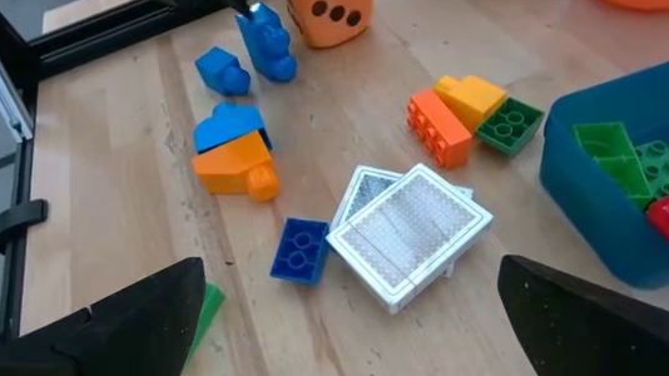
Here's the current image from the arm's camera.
farther of the spot at pixel (45, 149) and the spot at pixel (650, 267): the spot at pixel (45, 149)
farther of the spot at pixel (311, 238) and the spot at pixel (3, 167): the spot at pixel (3, 167)
farther of the spot at pixel (383, 207) and the spot at pixel (105, 315): the spot at pixel (383, 207)
depth at the spot at pixel (622, 255): 0.25 m
line length the spot at pixel (383, 207) to the spot at pixel (45, 149): 0.39 m
